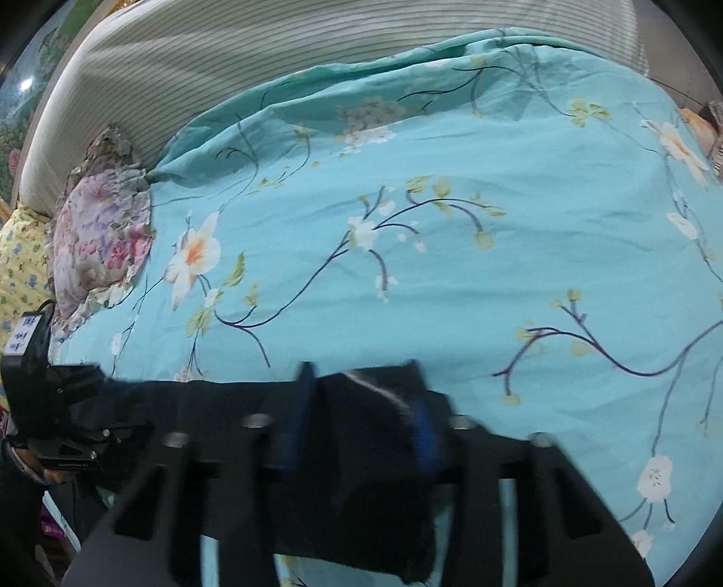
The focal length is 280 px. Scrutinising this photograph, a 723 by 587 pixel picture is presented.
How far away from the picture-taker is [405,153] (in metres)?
0.195

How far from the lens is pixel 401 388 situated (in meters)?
0.105

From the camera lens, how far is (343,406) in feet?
0.354

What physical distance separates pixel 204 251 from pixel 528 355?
0.942 feet

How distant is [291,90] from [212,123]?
12.3 centimetres

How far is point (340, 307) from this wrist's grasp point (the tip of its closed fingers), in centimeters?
3.9

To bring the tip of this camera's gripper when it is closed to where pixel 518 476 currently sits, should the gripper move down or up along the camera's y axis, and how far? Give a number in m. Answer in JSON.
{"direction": "down", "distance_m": 0.022}

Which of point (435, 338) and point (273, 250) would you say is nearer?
point (435, 338)

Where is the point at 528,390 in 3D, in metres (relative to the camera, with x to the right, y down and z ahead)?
(0.072, 0.040, 0.097)

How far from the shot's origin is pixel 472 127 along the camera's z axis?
192 millimetres

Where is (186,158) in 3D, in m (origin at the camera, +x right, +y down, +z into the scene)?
(-0.228, -0.183, 0.282)

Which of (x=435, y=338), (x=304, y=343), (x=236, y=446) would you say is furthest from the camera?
(x=304, y=343)

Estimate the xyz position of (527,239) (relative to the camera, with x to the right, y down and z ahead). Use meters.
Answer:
(0.089, -0.031, 0.125)

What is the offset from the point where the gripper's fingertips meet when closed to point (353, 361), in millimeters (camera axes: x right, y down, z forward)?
(-4, -5, 5)

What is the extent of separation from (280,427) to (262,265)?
0.461ft

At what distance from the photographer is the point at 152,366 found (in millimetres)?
209

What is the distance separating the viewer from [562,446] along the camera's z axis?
7.9cm

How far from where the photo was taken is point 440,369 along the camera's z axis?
4.59 inches

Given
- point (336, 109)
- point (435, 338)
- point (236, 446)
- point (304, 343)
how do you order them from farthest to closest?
point (336, 109), point (304, 343), point (435, 338), point (236, 446)

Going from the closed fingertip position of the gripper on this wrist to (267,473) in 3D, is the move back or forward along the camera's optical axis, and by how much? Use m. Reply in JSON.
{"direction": "back", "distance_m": 0.061}

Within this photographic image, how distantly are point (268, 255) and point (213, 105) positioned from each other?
0.269m

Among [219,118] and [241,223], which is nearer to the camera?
[241,223]

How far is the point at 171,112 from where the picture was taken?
259 mm

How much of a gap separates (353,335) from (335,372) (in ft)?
0.069

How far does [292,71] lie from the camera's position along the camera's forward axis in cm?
24.7

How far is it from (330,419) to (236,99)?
0.367 metres
